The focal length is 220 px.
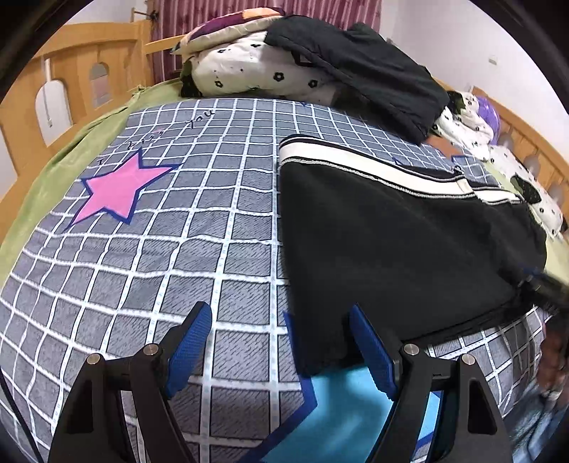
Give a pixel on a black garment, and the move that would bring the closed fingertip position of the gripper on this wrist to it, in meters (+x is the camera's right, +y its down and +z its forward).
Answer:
(370,71), offset (0.209, -0.445, 0.224)

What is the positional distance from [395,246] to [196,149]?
0.965 feet

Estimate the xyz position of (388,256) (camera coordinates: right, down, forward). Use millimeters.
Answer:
(87, 7, 161)

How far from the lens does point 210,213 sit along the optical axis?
20.6 cm

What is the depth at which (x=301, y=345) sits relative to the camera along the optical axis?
127mm

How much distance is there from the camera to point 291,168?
213 mm

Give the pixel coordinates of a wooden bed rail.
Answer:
(57,92)

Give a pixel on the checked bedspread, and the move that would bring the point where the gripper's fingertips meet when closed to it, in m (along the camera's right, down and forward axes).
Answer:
(160, 256), offset (-0.104, -0.027, 0.039)

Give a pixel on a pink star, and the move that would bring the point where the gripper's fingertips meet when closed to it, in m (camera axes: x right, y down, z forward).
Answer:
(117,188), offset (-0.217, -0.113, 0.096)

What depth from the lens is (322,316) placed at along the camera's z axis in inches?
5.05

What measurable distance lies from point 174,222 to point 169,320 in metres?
0.100

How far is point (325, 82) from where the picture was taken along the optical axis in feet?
1.477

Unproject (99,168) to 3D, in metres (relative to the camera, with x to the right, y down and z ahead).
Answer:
(-0.306, -0.134, 0.257)

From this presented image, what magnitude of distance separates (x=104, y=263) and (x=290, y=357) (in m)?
0.183

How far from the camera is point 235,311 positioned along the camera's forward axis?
0.480 feet

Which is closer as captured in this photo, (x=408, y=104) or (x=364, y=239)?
(x=364, y=239)

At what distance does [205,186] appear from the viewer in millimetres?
235

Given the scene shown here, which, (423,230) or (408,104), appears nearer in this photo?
(423,230)

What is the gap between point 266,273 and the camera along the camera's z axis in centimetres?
16.9

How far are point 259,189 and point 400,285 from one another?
0.173 meters

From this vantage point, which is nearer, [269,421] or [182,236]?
[269,421]
